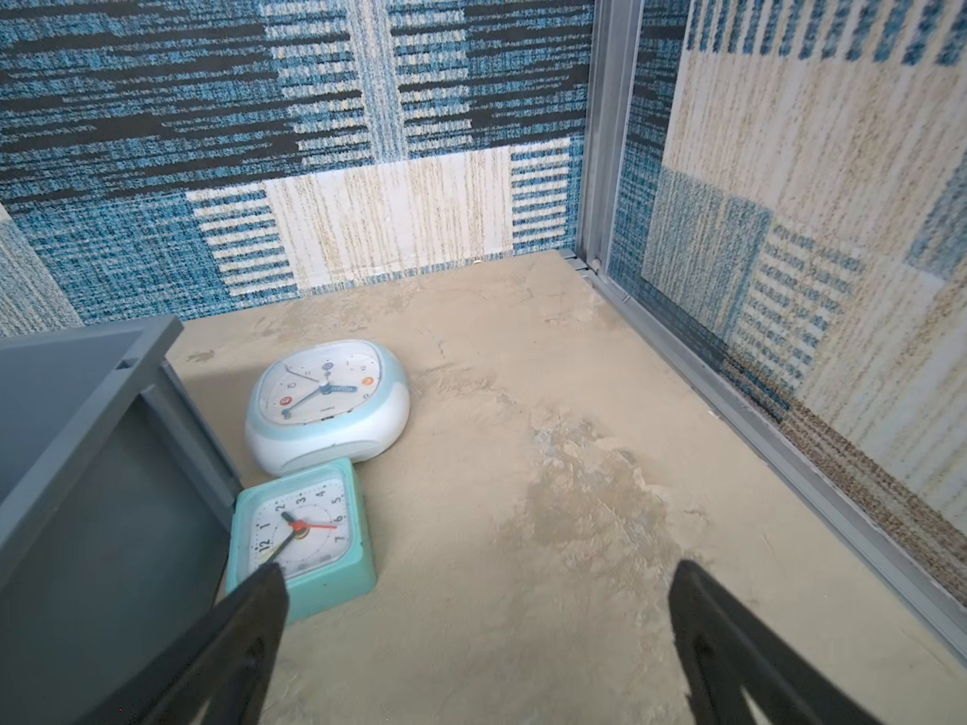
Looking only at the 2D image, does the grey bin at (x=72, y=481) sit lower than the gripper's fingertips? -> No
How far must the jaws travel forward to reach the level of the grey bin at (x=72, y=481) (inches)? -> Approx. 1.6 inches
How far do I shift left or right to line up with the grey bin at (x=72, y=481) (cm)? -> 13.6 centimeters left
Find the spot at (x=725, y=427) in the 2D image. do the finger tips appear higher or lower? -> Lower
